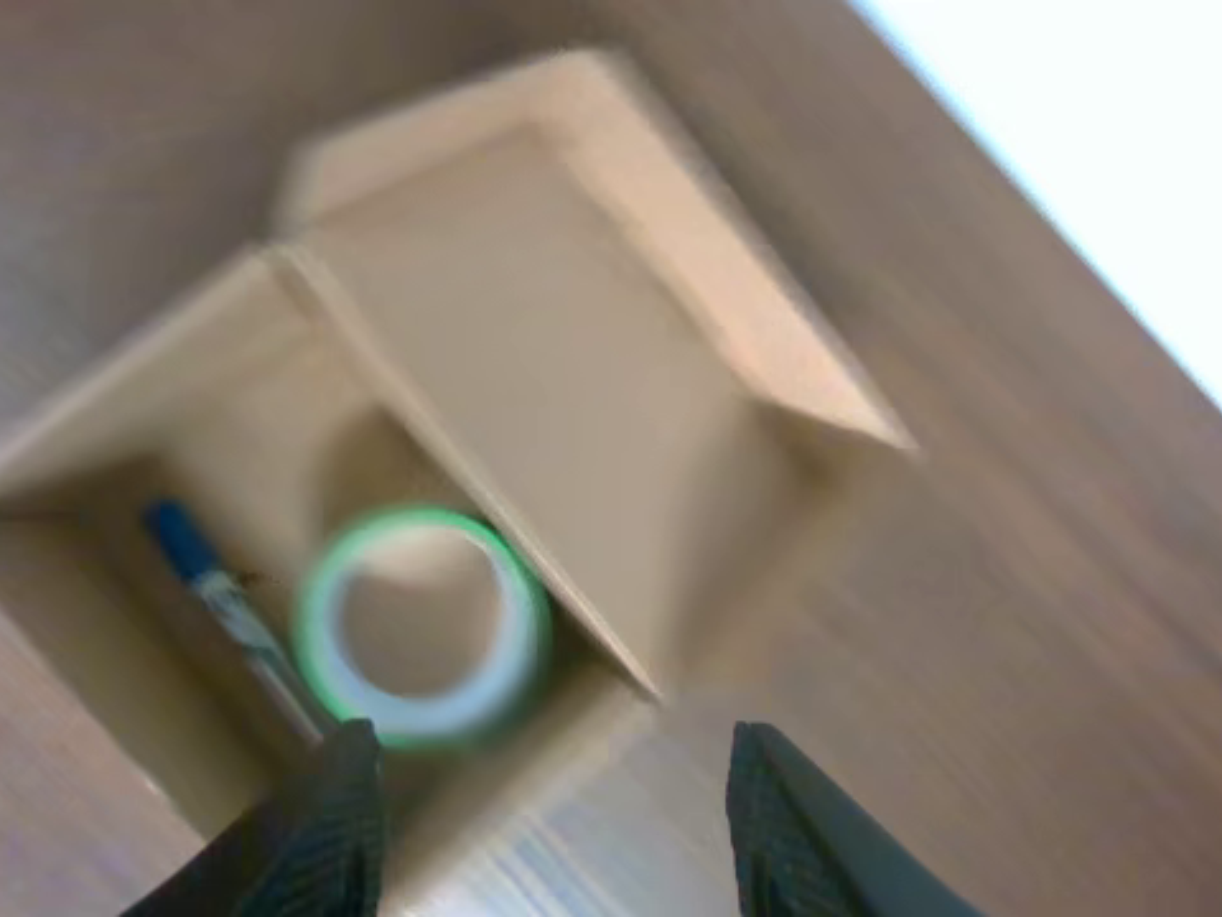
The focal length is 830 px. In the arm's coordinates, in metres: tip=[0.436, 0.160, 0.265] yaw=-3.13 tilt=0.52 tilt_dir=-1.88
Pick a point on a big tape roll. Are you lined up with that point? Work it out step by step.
Big tape roll: pixel (423, 615)
Going straight down, the gripper lands at: (452, 575)
Gap right in the picture ≈ -0.012 m
Gap up in the picture ≈ -0.017 m
Picture right, in the arm's axes = (cos(yaw), sin(yaw)) = (cos(-3.13), sin(-3.13)) = (-1.000, -0.012)
Picture up, in the arm's axes = (-sin(yaw), cos(yaw)) = (0.012, -1.000)
Move = gap right · picture right + gap up · picture up = -0.012 · (-1.000, -0.012) + (-0.017) · (0.012, -1.000) = (0.012, 0.017) m
New position = tip + move = (0.436, 0.160) + (0.012, 0.017) = (0.448, 0.177) m
Length of the move = √(0.012² + 0.017²) = 0.021 m
Lined up (within 0.02 m)? 0.021 ≥ 0.02, so no
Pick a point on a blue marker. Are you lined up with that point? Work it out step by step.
Blue marker: pixel (169, 523)
Going straight down, the gripper lands at: (452, 575)
Gap right in the picture ≈ -0.118 m
Gap up in the picture ≈ 0.023 m
Picture right, in the arm's axes = (cos(yaw), sin(yaw)) = (cos(-3.13), sin(-3.13)) = (-1.000, -0.012)
Picture up, in the arm's axes = (-sin(yaw), cos(yaw)) = (0.012, -1.000)
Move = gap right · picture right + gap up · picture up = -0.118 · (-1.000, -0.012) + 0.023 · (0.012, -1.000) = (0.118, -0.022) m
New position = tip + move = (0.436, 0.160) + (0.118, -0.022) = (0.554, 0.138) m
Length of the move = √(0.118² + (-0.022)²) = 0.120 m
Lined up (within 0.02 m)? 0.120 ≥ 0.02, so no
